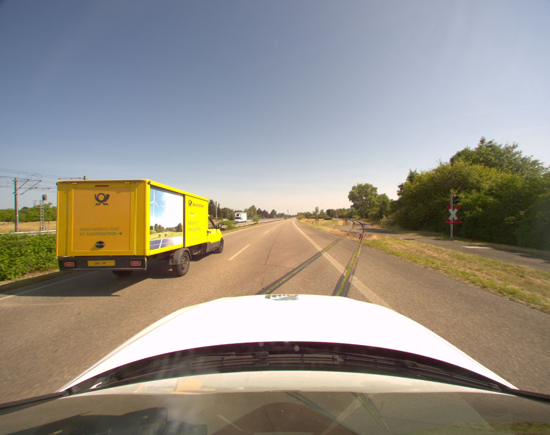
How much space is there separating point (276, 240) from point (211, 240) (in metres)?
5.34

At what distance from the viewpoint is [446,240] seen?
11.8 m

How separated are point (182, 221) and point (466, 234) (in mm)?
17573

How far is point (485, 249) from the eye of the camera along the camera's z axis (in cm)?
901

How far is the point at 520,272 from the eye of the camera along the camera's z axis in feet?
18.5

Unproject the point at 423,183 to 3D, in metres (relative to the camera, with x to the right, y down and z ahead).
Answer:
(13.85, -3.09, 19.78)

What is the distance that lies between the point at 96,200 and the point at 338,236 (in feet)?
43.0

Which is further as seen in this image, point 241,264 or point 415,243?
point 415,243

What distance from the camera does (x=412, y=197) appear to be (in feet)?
74.6

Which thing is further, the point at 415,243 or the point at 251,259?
the point at 415,243

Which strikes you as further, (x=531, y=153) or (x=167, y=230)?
(x=531, y=153)

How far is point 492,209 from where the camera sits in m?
12.5

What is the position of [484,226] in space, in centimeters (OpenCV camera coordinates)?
(1304, 67, 1305)

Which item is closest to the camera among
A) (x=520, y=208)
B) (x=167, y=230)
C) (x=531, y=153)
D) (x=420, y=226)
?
(x=167, y=230)

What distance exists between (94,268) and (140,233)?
0.98m

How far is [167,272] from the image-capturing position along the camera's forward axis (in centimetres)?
465

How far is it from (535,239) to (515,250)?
5.94 ft

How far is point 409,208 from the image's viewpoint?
69.7 ft

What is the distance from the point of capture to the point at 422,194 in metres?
20.4

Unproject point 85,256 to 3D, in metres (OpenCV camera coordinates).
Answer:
(-2.84, 0.58, 3.03)

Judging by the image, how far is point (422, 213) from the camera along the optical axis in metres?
18.8

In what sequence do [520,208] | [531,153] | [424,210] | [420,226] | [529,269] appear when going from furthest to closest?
1. [531,153]
2. [420,226]
3. [424,210]
4. [520,208]
5. [529,269]

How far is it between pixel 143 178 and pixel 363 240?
439 inches
